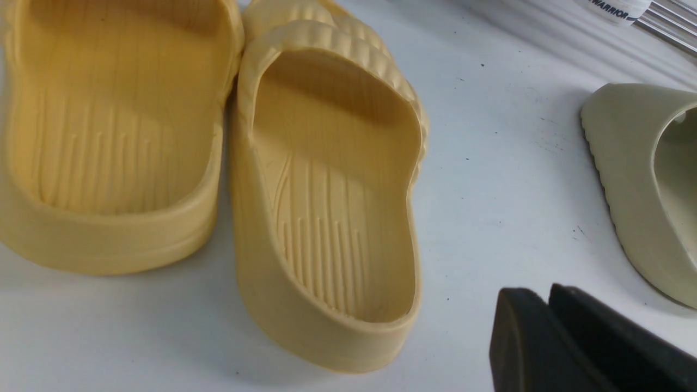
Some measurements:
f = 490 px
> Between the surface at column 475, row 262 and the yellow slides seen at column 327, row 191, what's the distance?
~96 mm
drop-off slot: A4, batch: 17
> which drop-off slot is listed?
The drop-off slot is A4.
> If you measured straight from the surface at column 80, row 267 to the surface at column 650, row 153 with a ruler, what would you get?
It's about 365 mm.
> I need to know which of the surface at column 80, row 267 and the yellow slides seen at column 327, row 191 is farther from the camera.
It's the yellow slides seen at column 327, row 191.
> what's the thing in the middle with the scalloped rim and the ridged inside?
It looks like a slip-on slide sandal.
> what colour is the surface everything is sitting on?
It's a pale, whitish grey.
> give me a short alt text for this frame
Slides on a pale surface, seen from a gripper camera
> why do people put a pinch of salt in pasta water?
It seasons the pasta as it cooks.
